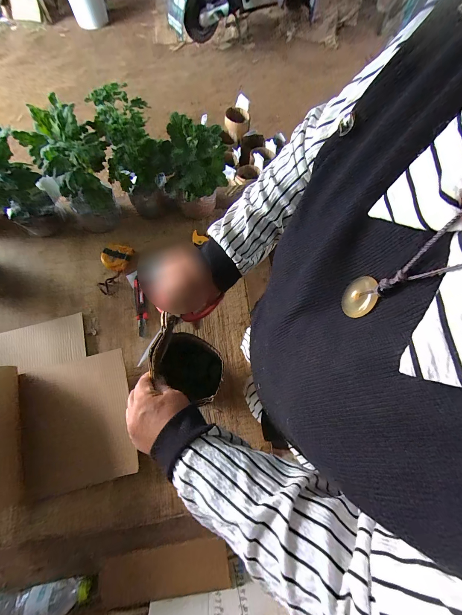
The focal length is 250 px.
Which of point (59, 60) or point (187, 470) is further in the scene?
point (59, 60)

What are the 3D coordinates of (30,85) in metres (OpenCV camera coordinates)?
(-1.243, -1.376, 1.539)

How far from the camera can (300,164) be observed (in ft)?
1.08

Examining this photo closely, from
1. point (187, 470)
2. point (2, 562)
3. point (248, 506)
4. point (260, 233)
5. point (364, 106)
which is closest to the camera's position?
point (364, 106)

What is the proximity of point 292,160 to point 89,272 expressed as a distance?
634 millimetres

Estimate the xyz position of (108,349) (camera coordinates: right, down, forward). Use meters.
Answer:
(-0.329, 0.112, 0.665)

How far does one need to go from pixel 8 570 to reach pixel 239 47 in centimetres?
308.3

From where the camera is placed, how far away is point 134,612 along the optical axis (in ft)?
1.70

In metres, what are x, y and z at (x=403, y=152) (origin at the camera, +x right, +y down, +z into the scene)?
(0.110, -0.099, 0.158)

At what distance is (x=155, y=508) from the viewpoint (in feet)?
1.87

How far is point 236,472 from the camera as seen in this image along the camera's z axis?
0.25 meters

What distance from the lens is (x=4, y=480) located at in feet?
1.71

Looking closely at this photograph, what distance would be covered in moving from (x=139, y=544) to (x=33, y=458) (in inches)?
11.95

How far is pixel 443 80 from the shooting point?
0.15 meters

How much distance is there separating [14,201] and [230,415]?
0.76 meters

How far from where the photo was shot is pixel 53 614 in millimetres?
496

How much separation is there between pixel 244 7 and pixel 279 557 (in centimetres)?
278.9

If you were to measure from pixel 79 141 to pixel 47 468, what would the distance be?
719 millimetres

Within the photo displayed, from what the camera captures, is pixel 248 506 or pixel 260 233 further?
pixel 260 233

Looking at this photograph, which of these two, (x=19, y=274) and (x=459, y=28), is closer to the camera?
(x=459, y=28)

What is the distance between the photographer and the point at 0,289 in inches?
26.86

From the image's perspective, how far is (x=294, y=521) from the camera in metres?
0.22

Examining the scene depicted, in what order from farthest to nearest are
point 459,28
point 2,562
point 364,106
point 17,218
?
point 17,218 → point 2,562 → point 364,106 → point 459,28
